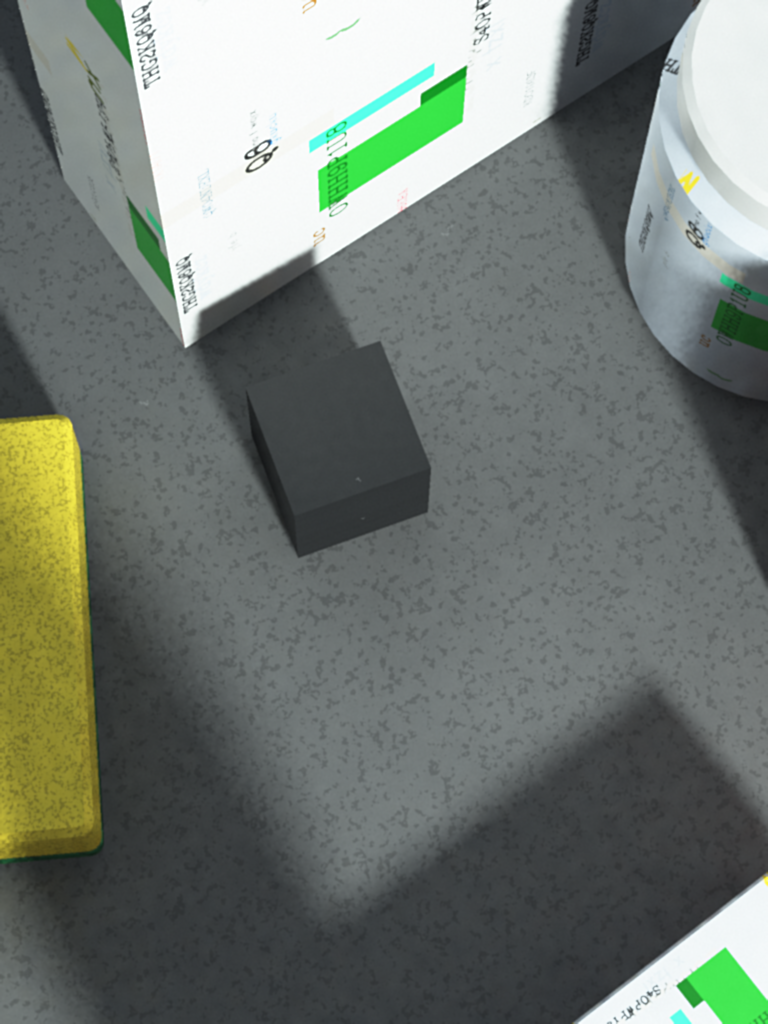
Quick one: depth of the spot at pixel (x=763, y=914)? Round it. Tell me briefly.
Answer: Around 60 centimeters.
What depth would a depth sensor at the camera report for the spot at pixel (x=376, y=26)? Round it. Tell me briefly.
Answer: 59 centimeters.
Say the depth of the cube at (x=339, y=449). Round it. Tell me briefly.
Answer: Its depth is about 64 centimeters.
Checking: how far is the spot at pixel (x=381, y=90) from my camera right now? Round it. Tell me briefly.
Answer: Somewhere near 62 centimeters.
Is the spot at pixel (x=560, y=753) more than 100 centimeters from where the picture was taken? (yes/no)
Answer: no
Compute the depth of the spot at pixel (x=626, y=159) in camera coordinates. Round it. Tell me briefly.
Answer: Close to 70 centimeters.
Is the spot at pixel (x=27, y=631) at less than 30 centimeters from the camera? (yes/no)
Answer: no
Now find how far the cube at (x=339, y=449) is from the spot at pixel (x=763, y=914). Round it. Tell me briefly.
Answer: About 15 centimeters, straight-line.
